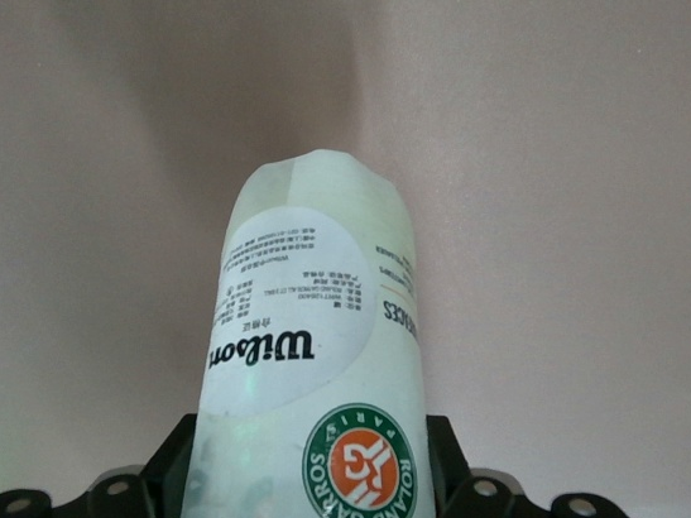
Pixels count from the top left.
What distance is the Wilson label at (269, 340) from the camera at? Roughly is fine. Around 142mm.
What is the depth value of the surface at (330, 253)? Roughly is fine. Around 155mm.
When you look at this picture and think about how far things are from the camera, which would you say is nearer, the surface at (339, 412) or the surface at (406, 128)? The surface at (339, 412).
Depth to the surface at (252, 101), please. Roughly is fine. Around 253mm.
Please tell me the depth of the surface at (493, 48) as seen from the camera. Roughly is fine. Around 239mm.
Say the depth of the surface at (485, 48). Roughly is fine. Around 239mm.
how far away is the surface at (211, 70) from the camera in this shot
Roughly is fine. Around 244mm.
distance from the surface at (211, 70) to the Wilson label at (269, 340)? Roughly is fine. Around 162mm.
